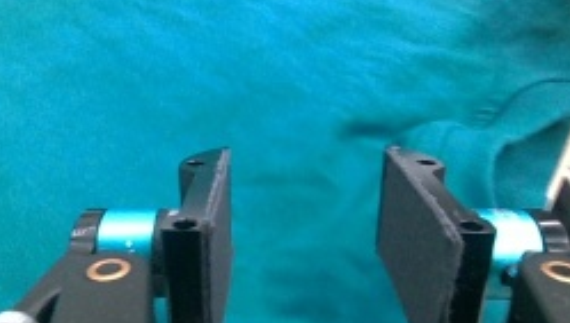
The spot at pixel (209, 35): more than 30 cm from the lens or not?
Nope.
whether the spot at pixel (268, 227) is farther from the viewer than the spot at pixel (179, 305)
Yep.
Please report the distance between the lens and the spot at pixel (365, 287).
About 14.1 cm.
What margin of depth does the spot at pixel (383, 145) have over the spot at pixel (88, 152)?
About 3.6 cm.
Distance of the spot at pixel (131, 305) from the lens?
About 6.3 cm.
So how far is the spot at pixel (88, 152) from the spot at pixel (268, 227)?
About 5.6 cm.
